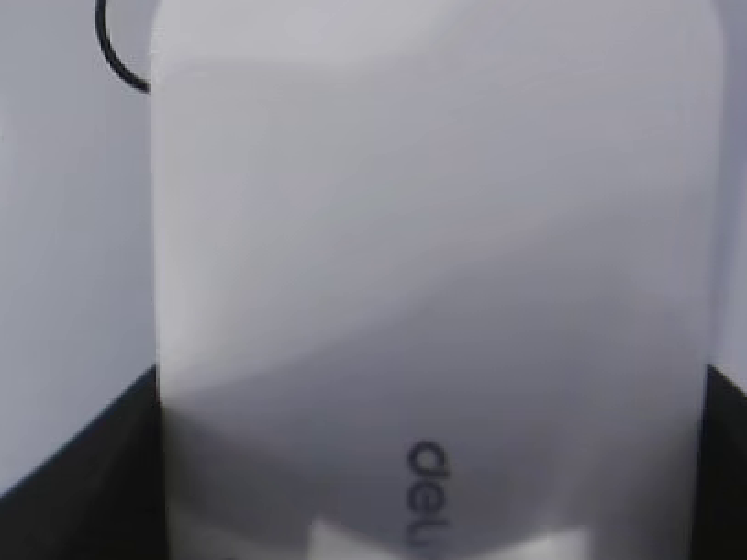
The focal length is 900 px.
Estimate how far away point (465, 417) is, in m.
0.101
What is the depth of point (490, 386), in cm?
10.1
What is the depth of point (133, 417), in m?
0.098
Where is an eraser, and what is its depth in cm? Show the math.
Pixel: (430, 224)
Opposite edges: (156, 307), (711, 307)
Size in the image = 711 − 156 = 555 px
Actual size ≈ 6.3 cm
Depth = focal length × actual size / size in the image = 900 × 6.3 / 555 = 10.2 cm
